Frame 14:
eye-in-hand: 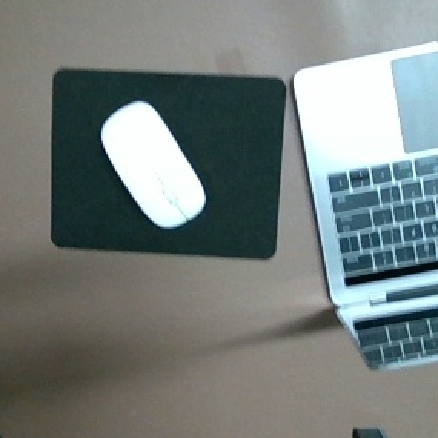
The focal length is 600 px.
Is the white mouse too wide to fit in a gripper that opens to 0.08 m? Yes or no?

no

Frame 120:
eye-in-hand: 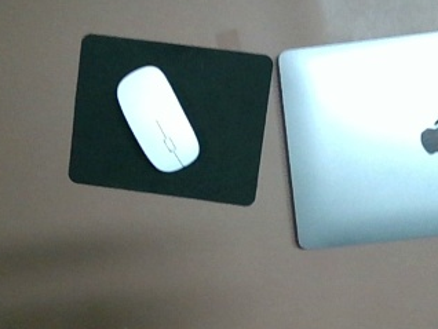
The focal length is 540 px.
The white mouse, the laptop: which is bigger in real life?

laptop

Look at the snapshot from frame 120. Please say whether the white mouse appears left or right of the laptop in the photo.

left

